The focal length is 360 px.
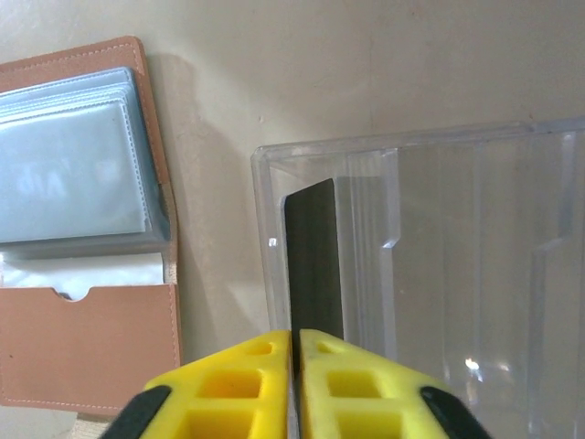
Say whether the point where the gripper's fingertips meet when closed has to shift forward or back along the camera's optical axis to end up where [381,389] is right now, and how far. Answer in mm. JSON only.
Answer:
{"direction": "back", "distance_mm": 26}

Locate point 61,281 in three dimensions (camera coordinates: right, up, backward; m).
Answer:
(-0.107, -0.029, -0.166)

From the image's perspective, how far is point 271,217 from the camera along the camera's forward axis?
148mm

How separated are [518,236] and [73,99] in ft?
0.581

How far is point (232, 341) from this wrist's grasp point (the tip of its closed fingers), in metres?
0.078

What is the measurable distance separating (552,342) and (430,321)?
4.5 centimetres

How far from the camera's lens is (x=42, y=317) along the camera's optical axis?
169 mm

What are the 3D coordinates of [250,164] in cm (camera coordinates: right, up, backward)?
(-1.6, 2.2, -14.5)

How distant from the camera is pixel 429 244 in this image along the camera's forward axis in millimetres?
129

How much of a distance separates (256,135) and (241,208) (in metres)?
0.031

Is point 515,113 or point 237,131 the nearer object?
point 515,113

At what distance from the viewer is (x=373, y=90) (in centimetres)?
13.0

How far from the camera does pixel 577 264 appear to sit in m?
0.125

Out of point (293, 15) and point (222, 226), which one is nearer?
point (293, 15)

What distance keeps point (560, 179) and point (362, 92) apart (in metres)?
0.073

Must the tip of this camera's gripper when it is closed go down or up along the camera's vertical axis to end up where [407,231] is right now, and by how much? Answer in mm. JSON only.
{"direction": "up", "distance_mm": 29}

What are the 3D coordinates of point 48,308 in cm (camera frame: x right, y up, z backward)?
(-11.4, -4.2, -16.7)

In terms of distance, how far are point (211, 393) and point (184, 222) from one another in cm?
10.0

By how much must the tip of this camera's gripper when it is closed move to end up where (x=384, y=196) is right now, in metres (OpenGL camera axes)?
(0.032, 0.042, -0.033)

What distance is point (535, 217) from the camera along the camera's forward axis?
122mm

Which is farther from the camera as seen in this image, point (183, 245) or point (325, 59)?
point (183, 245)

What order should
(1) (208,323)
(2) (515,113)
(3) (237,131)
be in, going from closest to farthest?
(2) (515,113) → (3) (237,131) → (1) (208,323)

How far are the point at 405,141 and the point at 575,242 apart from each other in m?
0.068

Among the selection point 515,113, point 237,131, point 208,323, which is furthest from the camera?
point 208,323

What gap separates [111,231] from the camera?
0.148 meters

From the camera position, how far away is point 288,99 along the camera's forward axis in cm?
13.7

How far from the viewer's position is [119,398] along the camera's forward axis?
16.6 centimetres
